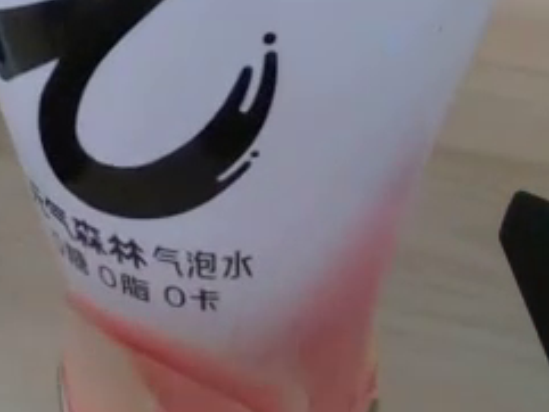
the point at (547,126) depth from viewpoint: 0.30 m
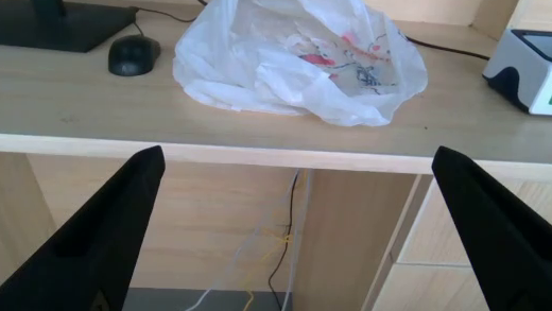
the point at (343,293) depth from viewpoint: 0.59 m
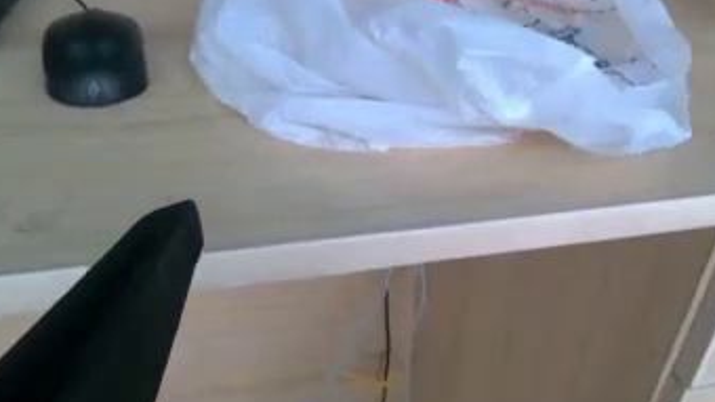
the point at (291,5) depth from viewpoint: 0.37 m
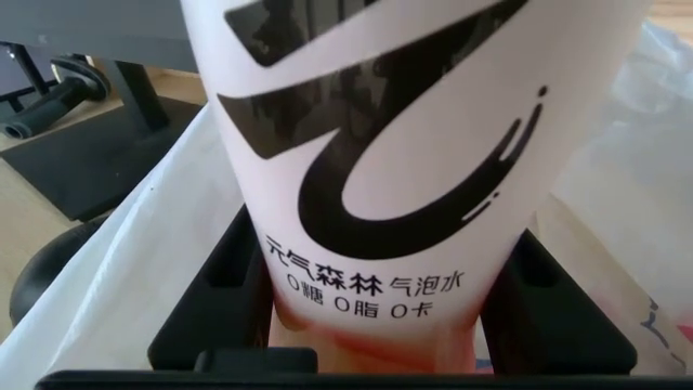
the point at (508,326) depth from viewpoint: 0.08 m
